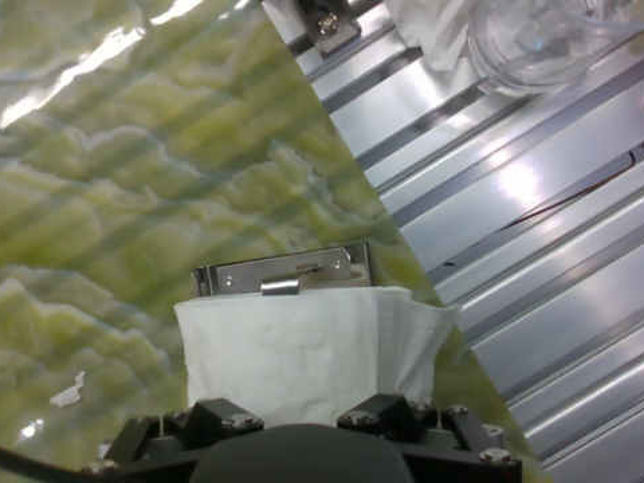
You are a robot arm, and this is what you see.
Give the depth of point 12,235 relative to the camera. A rough figure will do. Reply in plain English.

In this image, the depth of point 12,235 is roughly 37 cm.

Quick one: depth of point 313,108? A rough figure will do. Reply in plain English.

In camera coordinates, point 313,108 has a depth of 36 cm.

What's the depth to point 101,306? A rough figure will do. Reply in plain English.

The depth of point 101,306 is 36 cm.

Please tell me the depth of point 381,163 as seen from the camera. A rough figure will do. Reply in plain English.

The estimated depth of point 381,163 from the camera is 36 cm.

Depth reading at point 70,421? A rough figure will do. Reply in plain English.

Relative to the camera, point 70,421 sits at a depth of 36 cm.

Is the separation between point 510,436 and the camera under 55 cm? True or false?

true

Is it more than 14 cm from the camera to point 586,169? True or false?

true

